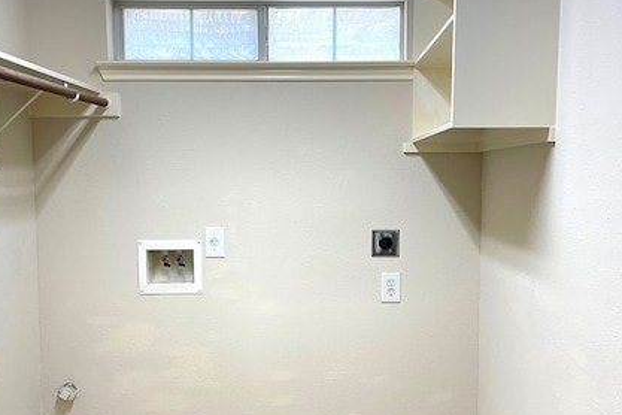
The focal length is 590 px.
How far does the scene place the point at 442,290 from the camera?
7.87 ft

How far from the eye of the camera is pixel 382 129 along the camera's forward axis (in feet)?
7.83

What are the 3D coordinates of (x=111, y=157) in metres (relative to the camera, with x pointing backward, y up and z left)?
(-2.40, 0.20, 0.80)

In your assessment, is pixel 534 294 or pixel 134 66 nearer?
pixel 534 294

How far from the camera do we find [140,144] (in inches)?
94.3

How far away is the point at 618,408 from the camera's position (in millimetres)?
1212

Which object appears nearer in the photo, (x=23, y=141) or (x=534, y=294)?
(x=534, y=294)

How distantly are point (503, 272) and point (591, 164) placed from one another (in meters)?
0.78

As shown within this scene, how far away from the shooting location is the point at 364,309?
2.41 m

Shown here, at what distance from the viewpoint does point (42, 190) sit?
2.39m

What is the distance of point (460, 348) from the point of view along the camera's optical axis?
2.41 meters

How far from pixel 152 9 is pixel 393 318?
5.26ft

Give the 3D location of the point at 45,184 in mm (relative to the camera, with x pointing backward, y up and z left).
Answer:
(-2393, 90, 1065)

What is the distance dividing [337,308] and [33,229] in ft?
4.15

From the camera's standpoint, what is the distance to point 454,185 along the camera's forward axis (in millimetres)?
2384

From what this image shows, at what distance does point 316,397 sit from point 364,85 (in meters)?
1.29

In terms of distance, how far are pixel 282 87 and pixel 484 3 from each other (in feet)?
3.17

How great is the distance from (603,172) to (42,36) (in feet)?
6.90

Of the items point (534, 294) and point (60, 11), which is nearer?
point (534, 294)

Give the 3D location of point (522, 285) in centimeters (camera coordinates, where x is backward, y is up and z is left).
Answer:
(-187, -25, -67)

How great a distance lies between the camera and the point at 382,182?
7.85 feet
